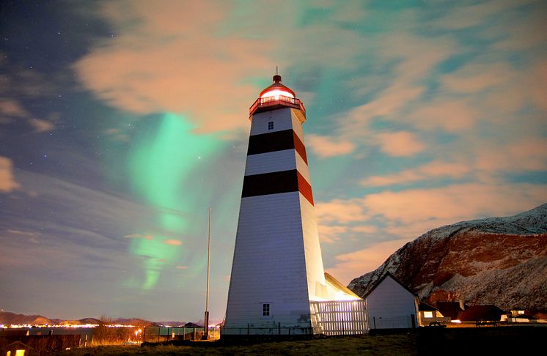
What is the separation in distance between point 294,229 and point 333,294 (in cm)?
769

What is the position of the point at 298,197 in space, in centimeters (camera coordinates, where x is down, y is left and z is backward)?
(119, -156, -2386)

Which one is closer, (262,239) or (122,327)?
(262,239)

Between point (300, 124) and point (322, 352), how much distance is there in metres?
17.5

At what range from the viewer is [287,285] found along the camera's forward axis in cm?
2238

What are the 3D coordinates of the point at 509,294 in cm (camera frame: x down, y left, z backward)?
(2304, -4643, -7644)

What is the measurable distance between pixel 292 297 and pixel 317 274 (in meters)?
3.15

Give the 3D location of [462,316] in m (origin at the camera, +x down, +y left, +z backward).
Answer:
(23.05, -31.32, -64.38)

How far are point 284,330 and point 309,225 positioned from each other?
657 centimetres

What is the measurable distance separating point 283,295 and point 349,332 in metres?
4.56

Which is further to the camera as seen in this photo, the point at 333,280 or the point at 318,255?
the point at 333,280

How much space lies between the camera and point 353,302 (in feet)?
76.5

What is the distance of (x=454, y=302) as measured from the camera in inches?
2894

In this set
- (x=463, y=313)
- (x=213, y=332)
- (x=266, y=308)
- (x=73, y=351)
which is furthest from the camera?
(x=463, y=313)

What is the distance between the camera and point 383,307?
29.5 metres

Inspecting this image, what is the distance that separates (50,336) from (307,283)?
24.5m

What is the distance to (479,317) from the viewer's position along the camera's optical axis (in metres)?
59.7

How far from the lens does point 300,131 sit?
28.5m

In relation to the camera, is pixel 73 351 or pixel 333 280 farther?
pixel 333 280

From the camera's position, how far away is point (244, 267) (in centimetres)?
2362

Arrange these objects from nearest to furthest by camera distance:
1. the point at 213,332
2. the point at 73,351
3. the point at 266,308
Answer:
1. the point at 73,351
2. the point at 266,308
3. the point at 213,332

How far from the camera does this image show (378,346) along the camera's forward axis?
15.8 meters

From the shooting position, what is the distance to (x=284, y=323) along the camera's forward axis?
2186 cm
